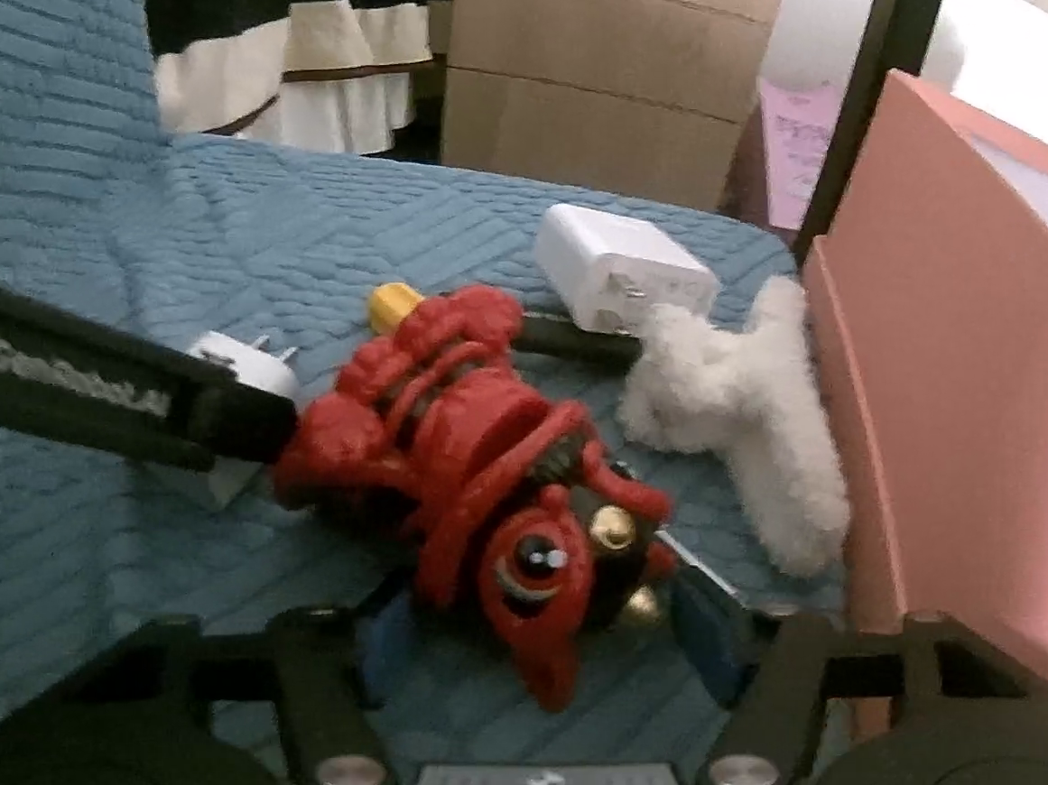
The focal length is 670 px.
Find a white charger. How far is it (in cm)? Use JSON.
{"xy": [606, 263], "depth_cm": 21.4}
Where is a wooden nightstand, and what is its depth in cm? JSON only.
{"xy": [616, 3], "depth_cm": 70.7}
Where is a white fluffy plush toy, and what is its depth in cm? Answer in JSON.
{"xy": [736, 394], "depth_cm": 19.2}
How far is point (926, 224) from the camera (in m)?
0.182
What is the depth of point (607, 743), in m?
0.150
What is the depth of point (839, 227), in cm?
26.3
